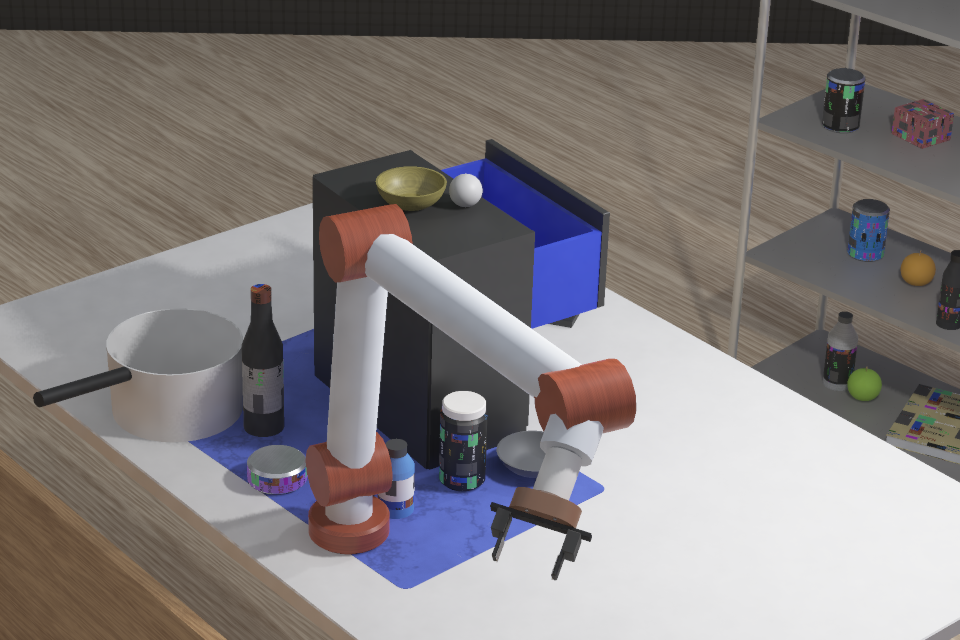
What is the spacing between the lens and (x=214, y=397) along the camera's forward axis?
10.699 feet

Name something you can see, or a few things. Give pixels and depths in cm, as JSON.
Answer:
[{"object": "bowl", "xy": [411, 187], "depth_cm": 324.2}, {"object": "can", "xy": [276, 469], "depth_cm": 315.2}]

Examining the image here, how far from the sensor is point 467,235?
313.4 centimetres

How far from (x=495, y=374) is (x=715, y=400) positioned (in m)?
0.39

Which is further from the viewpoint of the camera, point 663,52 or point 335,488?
point 663,52

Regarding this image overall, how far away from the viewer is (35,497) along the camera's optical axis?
112.80 inches

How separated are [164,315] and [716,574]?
943 mm

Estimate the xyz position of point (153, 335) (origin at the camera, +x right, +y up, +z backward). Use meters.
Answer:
(-0.494, -0.023, -3.394)

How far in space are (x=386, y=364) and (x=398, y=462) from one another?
0.701 feet

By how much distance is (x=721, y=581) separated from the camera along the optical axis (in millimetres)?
3006

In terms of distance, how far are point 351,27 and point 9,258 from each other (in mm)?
1580

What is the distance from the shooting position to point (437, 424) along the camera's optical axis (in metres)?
3.20

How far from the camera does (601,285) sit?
3.29 meters

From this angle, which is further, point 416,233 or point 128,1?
point 128,1

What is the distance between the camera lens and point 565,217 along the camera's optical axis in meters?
3.30

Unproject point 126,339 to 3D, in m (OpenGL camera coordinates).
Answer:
(-0.530, -0.029, -3.360)

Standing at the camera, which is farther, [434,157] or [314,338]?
[434,157]

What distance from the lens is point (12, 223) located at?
17.288 ft
